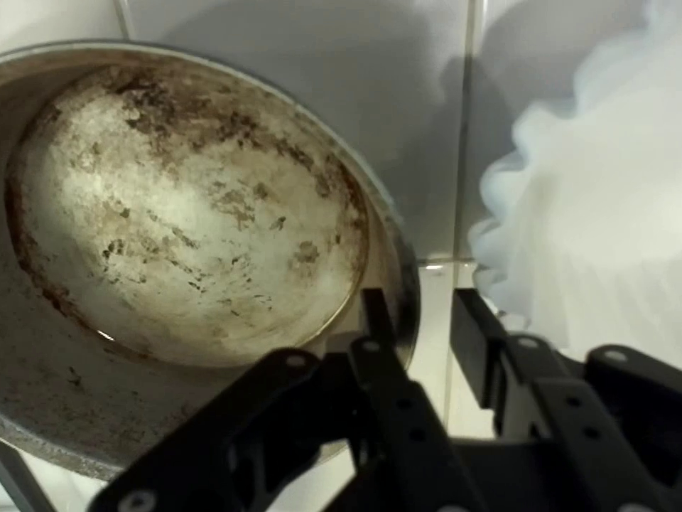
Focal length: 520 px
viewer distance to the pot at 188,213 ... 20 cm.
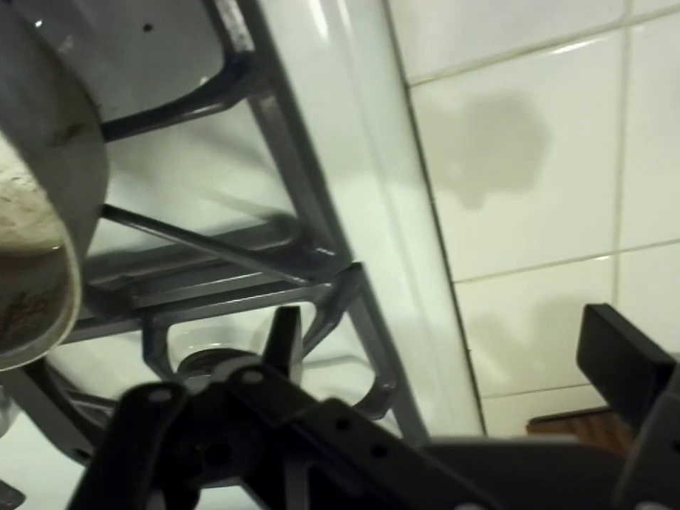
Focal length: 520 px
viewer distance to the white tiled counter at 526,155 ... 22 cm.
